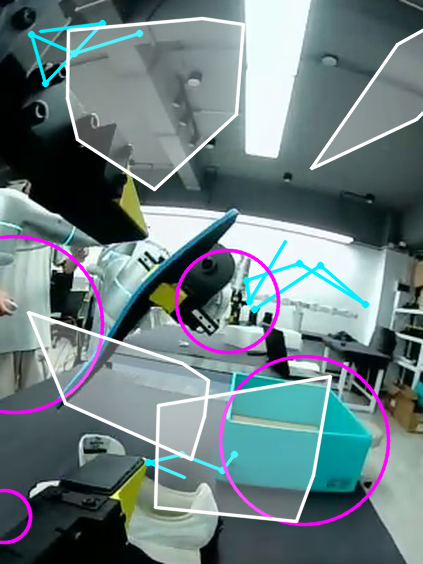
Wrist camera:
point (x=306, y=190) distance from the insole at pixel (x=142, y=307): 5.27 m
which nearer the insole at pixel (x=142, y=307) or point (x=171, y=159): the insole at pixel (x=142, y=307)
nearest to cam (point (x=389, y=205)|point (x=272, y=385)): point (x=272, y=385)
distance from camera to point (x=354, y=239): 4.80 m
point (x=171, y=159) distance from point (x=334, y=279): 3.28 m
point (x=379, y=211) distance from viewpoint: 4.77 m
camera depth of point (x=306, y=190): 4.97 m
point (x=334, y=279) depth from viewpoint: 4.83 m
